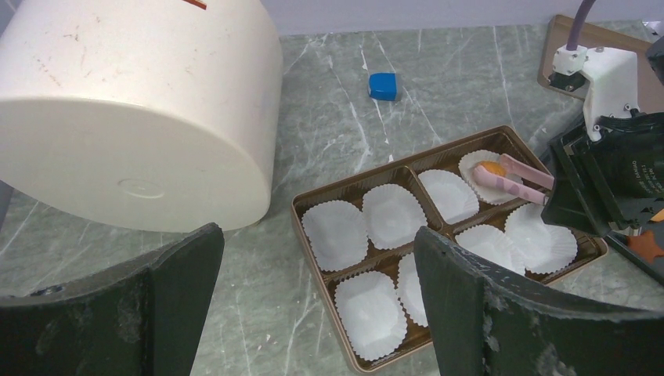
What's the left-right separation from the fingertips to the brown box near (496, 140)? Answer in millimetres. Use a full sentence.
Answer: To be in line with the brown box near (496, 140), the fingertips should slide 234 mm to the right.
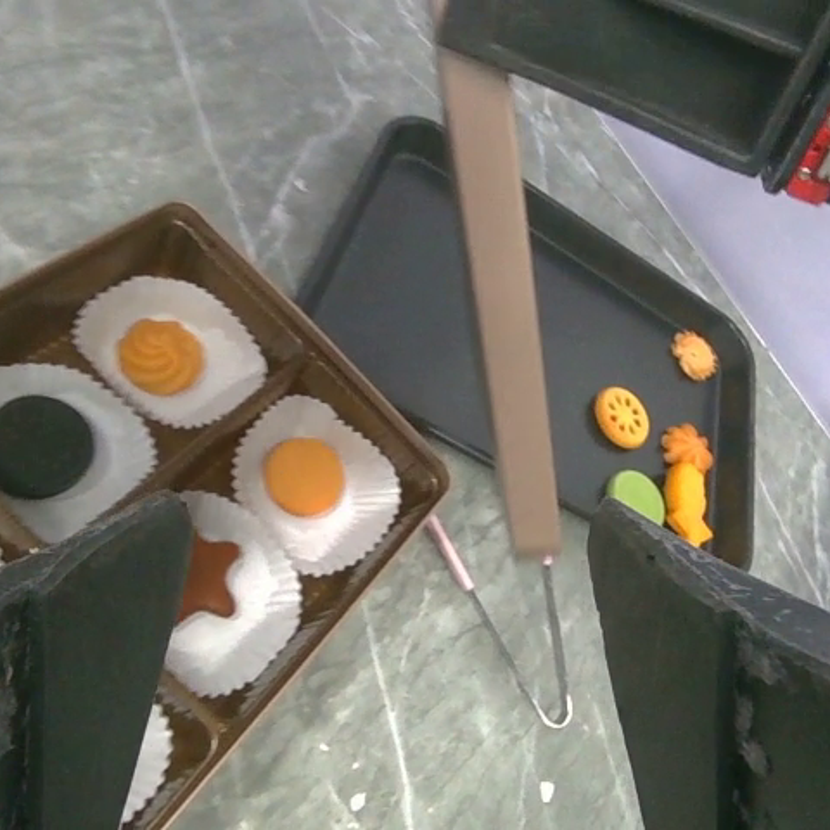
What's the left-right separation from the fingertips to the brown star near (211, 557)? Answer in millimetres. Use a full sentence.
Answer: To be in line with the brown star near (211, 557), the fingertips should slide 90 mm to the left.
